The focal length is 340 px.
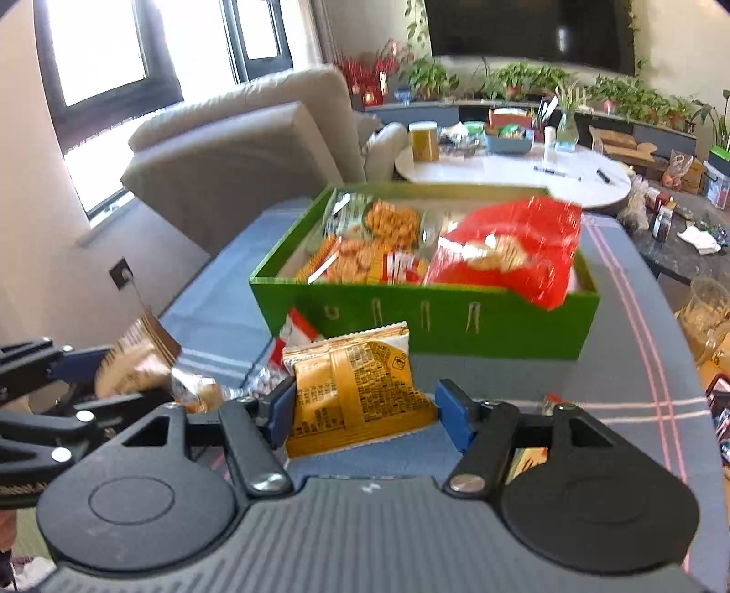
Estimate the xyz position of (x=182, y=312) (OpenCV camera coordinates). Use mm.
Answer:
(-231, 12, 375)

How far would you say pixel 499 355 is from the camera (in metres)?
0.255

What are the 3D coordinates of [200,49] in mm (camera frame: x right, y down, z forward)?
(-882, -1335, 1240)

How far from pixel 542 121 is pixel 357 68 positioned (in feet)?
5.186

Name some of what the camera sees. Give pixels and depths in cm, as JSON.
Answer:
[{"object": "yellow foil packet", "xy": [356, 392], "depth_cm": 13.2}, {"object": "sofa", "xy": [237, 154], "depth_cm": 57.6}, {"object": "part-filled green cardboard box", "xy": [456, 319], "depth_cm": 24.2}]

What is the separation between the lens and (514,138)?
0.914 m

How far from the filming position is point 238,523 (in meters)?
0.041

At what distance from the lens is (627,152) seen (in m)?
1.537

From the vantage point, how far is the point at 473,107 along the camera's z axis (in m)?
1.989

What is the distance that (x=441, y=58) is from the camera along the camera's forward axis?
1966 mm

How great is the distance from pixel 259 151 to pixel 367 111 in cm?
196.6

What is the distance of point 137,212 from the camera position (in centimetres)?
100.3

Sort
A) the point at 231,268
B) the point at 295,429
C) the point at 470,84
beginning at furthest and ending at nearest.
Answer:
1. the point at 470,84
2. the point at 231,268
3. the point at 295,429

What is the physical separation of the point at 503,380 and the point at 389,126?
1012 mm

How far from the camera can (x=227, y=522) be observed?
0.132 feet

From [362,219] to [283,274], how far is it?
0.359 feet

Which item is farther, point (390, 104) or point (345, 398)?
point (390, 104)

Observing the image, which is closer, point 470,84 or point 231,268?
point 231,268
